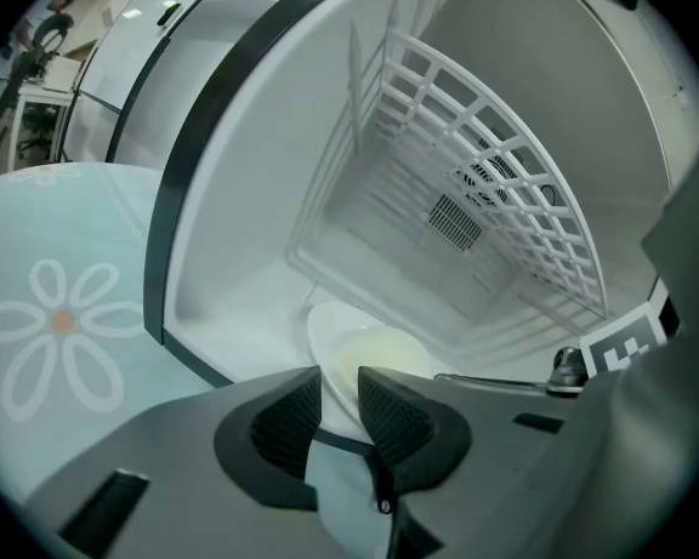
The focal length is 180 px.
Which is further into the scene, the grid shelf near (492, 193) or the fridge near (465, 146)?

grid shelf

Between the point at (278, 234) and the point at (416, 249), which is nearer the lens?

point at (278, 234)

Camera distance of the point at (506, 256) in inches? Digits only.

9.9

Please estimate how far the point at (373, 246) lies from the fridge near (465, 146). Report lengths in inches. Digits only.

6.7

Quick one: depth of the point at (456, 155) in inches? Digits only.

5.4

